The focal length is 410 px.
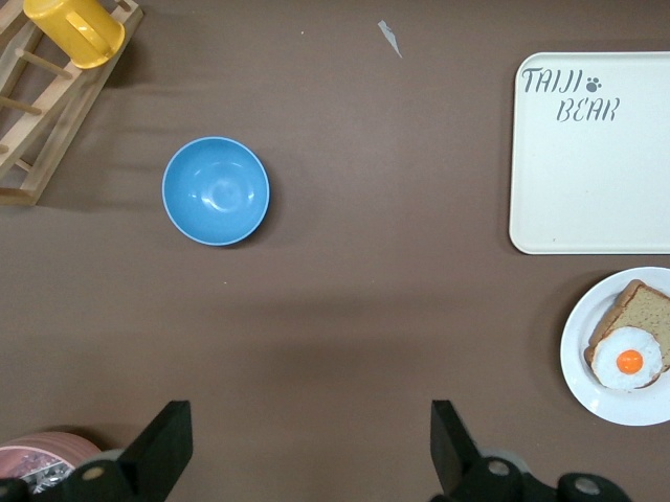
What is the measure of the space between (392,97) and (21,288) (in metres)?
0.58

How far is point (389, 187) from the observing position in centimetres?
55.5

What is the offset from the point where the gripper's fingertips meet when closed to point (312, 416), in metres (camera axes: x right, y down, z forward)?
(-0.027, 0.172, 0.424)

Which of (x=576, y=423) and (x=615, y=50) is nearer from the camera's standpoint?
(x=615, y=50)

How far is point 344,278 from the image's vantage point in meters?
0.57

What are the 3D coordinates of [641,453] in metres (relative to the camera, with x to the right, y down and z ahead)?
(0.444, 0.290, 0.590)

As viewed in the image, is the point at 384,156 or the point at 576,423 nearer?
the point at 384,156

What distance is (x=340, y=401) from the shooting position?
585 mm

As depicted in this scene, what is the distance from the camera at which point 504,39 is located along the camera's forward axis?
534 mm

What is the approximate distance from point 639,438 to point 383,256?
462mm

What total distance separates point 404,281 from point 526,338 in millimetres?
193

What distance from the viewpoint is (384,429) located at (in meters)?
0.59

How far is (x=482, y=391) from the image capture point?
583 mm

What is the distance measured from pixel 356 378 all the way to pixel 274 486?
0.21m

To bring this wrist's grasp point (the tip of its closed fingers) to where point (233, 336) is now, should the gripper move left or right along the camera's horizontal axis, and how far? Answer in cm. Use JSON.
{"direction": "left", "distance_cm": 13.8}

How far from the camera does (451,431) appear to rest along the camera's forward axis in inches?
4.89

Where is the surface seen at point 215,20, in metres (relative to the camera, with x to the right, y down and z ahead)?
(-0.163, -0.313, 0.534)

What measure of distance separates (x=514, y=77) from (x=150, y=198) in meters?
0.52

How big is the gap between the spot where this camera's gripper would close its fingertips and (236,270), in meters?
0.43

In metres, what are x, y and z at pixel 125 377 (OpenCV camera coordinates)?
(-0.310, 0.177, 0.585)

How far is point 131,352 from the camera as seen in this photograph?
0.58m

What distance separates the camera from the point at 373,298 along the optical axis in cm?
57.0

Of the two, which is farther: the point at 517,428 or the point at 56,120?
the point at 517,428

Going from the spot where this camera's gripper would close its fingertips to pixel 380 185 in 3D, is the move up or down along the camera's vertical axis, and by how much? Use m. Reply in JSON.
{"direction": "up", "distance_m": 0.158}

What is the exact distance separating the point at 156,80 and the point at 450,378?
0.58 metres
